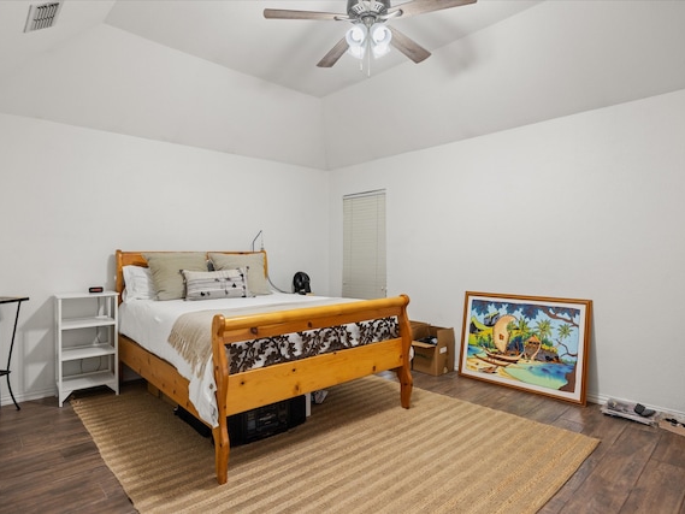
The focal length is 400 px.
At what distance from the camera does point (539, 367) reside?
3.32 m

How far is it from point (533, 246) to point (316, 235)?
2.78m

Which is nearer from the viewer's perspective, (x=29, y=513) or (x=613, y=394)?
(x=29, y=513)

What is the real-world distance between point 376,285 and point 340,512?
3.24 meters

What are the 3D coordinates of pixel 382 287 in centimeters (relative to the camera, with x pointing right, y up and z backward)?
(48, -37, -483)

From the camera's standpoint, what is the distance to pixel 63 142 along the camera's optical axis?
3.42 metres

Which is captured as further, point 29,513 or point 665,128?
point 665,128

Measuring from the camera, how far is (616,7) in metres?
2.55

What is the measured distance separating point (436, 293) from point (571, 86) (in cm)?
220

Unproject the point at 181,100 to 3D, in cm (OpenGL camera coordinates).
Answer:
(-152, 147, -374)

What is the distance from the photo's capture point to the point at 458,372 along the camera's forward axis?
3.90 meters

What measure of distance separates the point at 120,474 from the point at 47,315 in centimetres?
192

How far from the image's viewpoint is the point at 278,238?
4.98 metres

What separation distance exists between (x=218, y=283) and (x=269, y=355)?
1502mm

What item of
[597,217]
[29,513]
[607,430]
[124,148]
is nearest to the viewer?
[29,513]

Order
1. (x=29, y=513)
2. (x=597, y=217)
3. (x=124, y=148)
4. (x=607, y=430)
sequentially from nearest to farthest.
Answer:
(x=29, y=513) < (x=607, y=430) < (x=597, y=217) < (x=124, y=148)

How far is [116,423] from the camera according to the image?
2791 millimetres

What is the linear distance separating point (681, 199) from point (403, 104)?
2.42 m

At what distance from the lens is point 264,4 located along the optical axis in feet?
9.13

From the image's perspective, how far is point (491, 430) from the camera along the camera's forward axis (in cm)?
265

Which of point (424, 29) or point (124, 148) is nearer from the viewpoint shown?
point (424, 29)

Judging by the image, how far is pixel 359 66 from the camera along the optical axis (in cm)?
370

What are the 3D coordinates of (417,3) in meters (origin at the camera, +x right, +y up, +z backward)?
(0.41, 1.41, -2.22)
